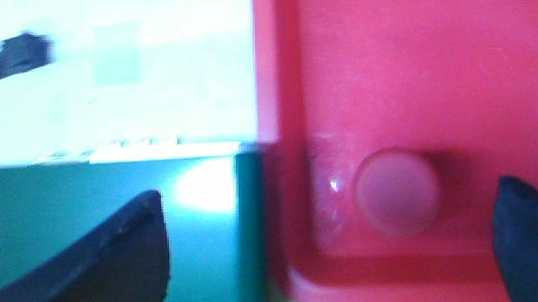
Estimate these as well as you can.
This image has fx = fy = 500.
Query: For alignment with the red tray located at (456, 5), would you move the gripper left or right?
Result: right
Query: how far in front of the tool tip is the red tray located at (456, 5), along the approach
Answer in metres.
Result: 0.203
